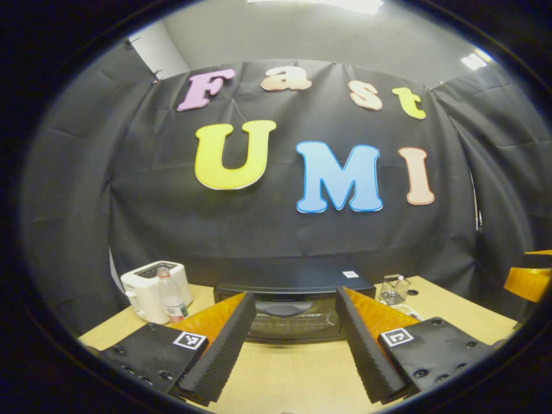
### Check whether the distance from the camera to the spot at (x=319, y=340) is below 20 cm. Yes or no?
no

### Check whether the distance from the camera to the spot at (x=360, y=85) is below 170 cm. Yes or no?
yes

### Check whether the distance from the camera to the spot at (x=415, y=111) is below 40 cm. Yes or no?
no

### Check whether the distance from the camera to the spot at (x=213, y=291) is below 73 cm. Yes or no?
yes

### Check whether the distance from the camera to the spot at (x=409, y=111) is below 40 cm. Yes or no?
no

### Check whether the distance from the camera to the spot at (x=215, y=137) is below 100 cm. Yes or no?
yes

